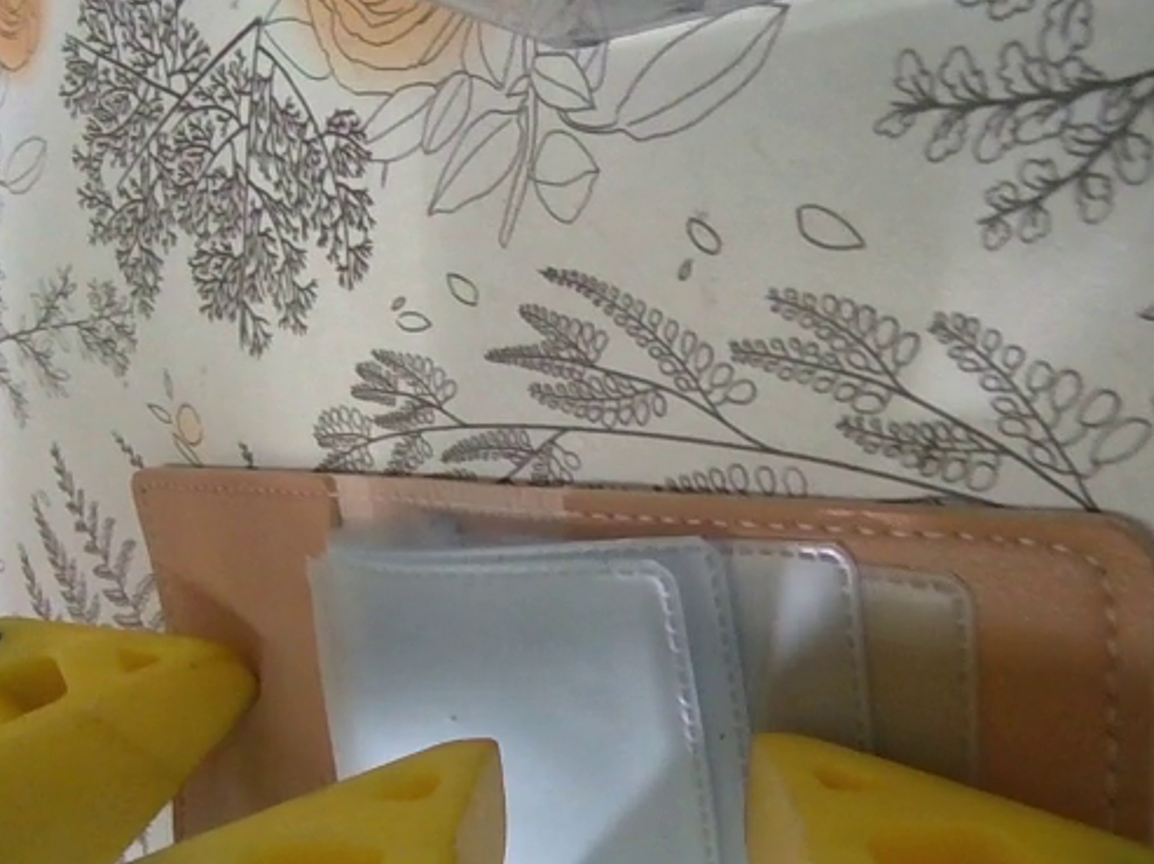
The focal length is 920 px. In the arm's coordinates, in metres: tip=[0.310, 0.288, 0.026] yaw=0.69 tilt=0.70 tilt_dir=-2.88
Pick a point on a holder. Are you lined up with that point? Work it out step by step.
Holder: pixel (1033, 609)
Where the gripper would land, going straight down: (675, 747)
Gap right in the image: about 0.035 m
Gap up in the image: about 0.022 m
Image right, in the arm's axes = (cos(yaw), sin(yaw)) = (cos(0.69), sin(0.69)) = (0.771, 0.637)
Image up, in the arm's axes = (-sin(yaw), cos(yaw)) = (-0.637, 0.771)
Move = gap right * image right + gap up * image up = 0.035 * (0.771, 0.637) + 0.022 * (-0.637, 0.771) = (0.013, 0.039) m
New position = tip + move = (0.310, 0.288) + (0.013, 0.039) = (0.323, 0.327) m
Distance to move = sqrt(0.013^2 + 0.039^2) = 0.041 m
Lined up (within 0.02 m)? 0.041 >= 0.02, so no
